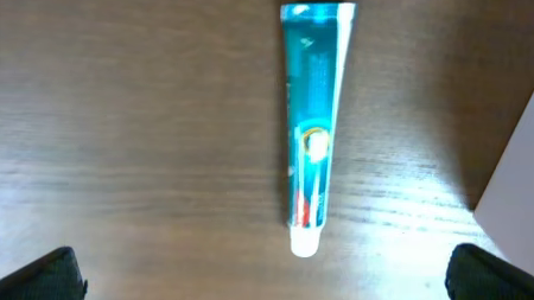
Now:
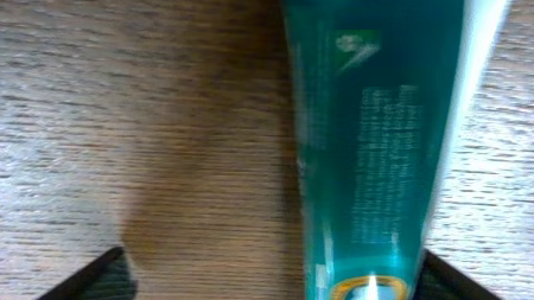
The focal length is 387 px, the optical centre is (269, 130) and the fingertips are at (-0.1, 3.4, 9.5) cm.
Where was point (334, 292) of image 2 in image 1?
[301, 138]
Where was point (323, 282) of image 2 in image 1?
[295, 132]
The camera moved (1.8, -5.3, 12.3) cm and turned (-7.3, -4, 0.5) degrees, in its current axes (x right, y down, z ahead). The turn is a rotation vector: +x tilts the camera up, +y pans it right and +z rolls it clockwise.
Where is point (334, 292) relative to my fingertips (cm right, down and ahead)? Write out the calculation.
Same point in image 1: (301, 138)
Lens distortion: small
With the camera's turn undone = (301, 138) rotated by (7.3, 4, -0.5) degrees = (329, 88)
Disparity in y = 88 - 292 = -204 px
Pixels from centre = 88 - 130 = -42 px
Depth = (focal length · move down - pixels from centre · move ahead) / disparity = (387 · (-5.3) - (-42) · 12.3) / (-204) = (-2051.1 - (-516.6)) / (-204) = -1534.5 / (-204) = 7.5 cm
Right of the camera = (x - centre x) · depth / focal length = (334 - 269) · 7.5 / 387 = 1.3 cm
Down from the camera = (y - centre y) · depth / focal length = (292 - 130) · 7.5 / 387 = 3.1 cm
Offset = (right, down, depth) - fingertips = (1.3, 3.1, 7.5) - (-0.1, 3.4, 9.5) = (1.4, -0.3, -2.0) cm
Would the fingertips close on that exact spot? maybe
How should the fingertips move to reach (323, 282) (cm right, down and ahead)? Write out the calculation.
Same point in image 1: (295, 132)
Lens distortion: small
With the camera's turn undone = (295, 132) rotated by (7.3, 4, -0.5) degrees = (322, 82)
Disparity in y = 82 - 282 = -200 px
Pixels from centre = 82 - 130 = -48 px
Depth = (focal length · move down - pixels from centre · move ahead) / disparity = (387 · (-5.3) - (-48) · 12.3) / (-200) = (-2051.1 - (-590.4)) / (-200) = -1460.7 / (-200) = 7.3 cm
Right of the camera = (x - centre x) · depth / focal length = (323 - 269) · 7.3 / 387 = 1.0 cm
Down from the camera = (y - centre y) · depth / focal length = (282 - 130) · 7.3 / 387 = 2.9 cm
Offset = (right, down, depth) - fingertips = (1.0, 2.9, 7.3) - (-0.1, 3.4, 9.5) = (1.1, -0.5, -2.2) cm
Would the fingertips close on that exact spot? maybe
